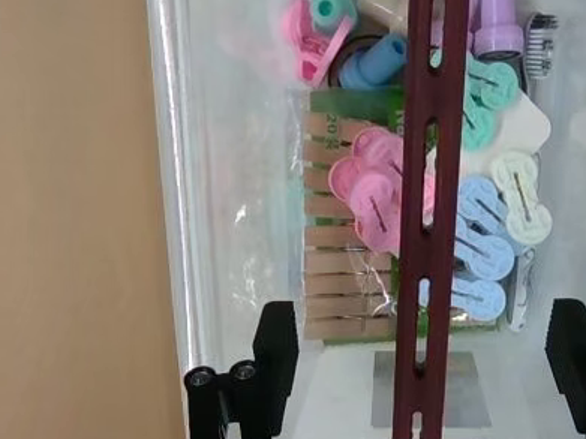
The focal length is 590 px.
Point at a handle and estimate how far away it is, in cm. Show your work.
Pixel: (436, 78)
Opposite edges: (403, 169), (459, 172)
Size in pixels = √((459 - 403)² + (172 - 169)²) = 56 px
True size ≈ 1.8 cm
Distance = focal length × true size / size in pixels = 590 × 1.8 / 56 = 19.0 cm
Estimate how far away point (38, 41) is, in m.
0.389
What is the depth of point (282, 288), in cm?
35.3
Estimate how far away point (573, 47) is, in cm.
32.3
